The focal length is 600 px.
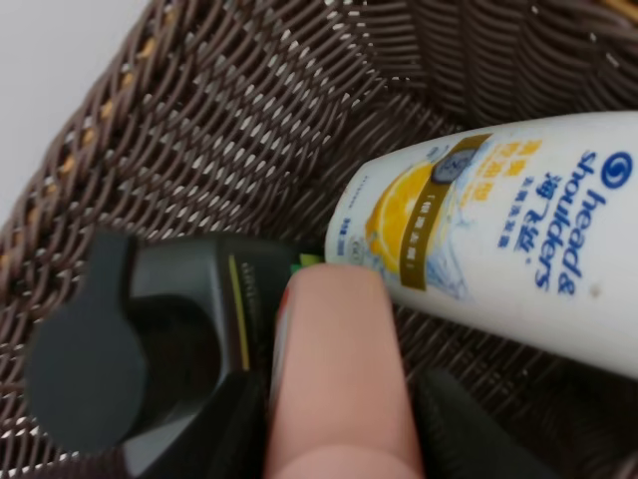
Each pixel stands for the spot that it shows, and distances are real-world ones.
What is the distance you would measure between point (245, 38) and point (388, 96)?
80 mm

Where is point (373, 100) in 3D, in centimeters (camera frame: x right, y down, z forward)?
(2.6, -6.6, 29.4)

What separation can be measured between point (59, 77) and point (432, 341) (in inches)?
9.61

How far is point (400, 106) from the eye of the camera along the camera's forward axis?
0.291 metres

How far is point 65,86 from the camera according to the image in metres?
0.336

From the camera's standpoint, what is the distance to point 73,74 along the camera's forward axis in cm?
33.6

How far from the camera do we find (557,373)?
24.9 centimetres

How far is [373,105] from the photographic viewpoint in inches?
11.59

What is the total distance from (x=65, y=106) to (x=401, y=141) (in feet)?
0.617

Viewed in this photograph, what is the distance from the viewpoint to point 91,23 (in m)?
0.334

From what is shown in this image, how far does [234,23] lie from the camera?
24.0cm

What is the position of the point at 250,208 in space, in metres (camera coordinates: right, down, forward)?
(-0.035, -0.015, 0.306)

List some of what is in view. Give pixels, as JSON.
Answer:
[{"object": "small pink bottle", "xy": [333, 384]}]

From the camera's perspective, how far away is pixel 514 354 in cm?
25.6
